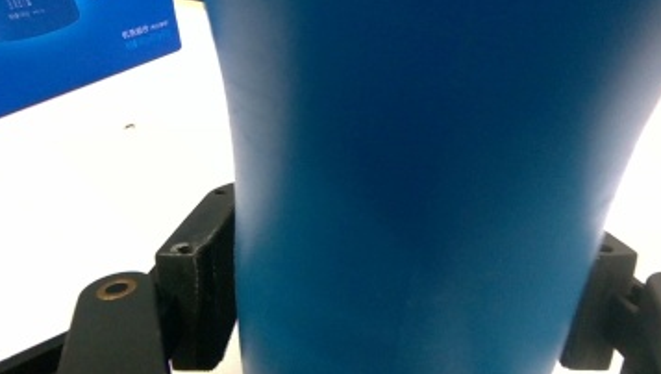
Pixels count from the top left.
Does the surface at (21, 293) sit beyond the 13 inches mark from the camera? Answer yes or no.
No
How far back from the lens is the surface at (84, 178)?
Its depth is about 22.3 centimetres.
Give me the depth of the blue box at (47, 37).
Its depth is about 28.5 centimetres.
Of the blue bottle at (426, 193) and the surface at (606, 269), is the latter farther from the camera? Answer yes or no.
Yes
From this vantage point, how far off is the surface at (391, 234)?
Estimated at 4.7 centimetres.
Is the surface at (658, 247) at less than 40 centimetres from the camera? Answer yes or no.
Yes
